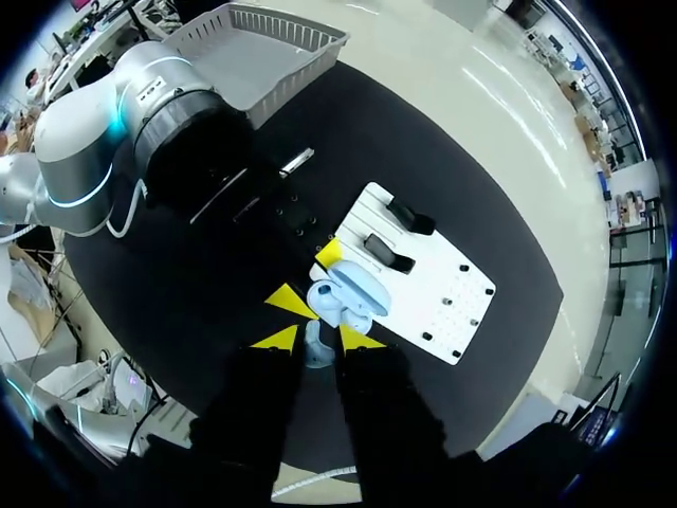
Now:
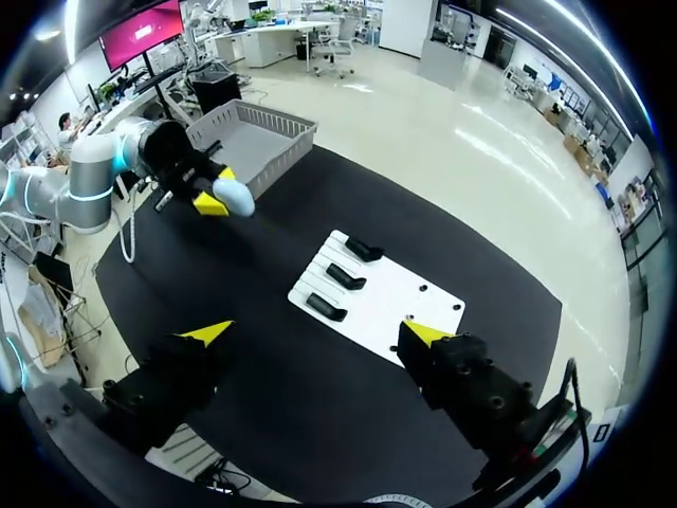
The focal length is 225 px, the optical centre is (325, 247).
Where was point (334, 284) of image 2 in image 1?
[372, 259]
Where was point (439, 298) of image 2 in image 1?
[475, 281]
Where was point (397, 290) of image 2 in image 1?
[439, 269]
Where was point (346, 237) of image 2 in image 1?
[389, 196]
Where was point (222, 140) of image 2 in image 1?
[208, 52]
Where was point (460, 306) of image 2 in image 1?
[492, 290]
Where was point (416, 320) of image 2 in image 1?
[453, 306]
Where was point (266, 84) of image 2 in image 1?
out of view
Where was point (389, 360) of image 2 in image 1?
[421, 347]
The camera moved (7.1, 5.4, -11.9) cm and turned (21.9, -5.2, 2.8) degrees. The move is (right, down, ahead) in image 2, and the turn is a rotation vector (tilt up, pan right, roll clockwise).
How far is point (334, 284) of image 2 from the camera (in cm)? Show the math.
In image 1: (372, 259)
Lens distortion: small
Without the rotation = (372, 259) rotated by (-21.9, 5.2, -2.8) degrees = (403, 350)
Shift in x = 403 - 334 = 69 px
Pixels from centre = 403 - 325 = 78 px
Depth = (focal length × move right - pixels from centre × move ahead) / shift = (225 × 7.1 - 78 × (-11.9)) / 69 = (1597.5 - (-928.2)) / 69 = 2525.7 / 69 = 36.6 cm
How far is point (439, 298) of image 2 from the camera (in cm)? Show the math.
In image 1: (475, 281)
Lens distortion: too large to triangulate
Depth ≈ 36.2 cm
